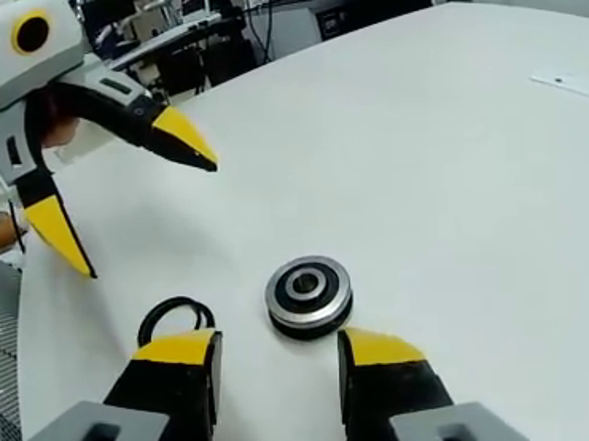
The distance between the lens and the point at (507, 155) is 221 millimeters.
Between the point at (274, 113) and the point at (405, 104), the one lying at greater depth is the point at (274, 113).
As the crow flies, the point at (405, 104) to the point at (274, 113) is 152 millimeters.
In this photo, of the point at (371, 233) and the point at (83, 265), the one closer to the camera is the point at (83, 265).
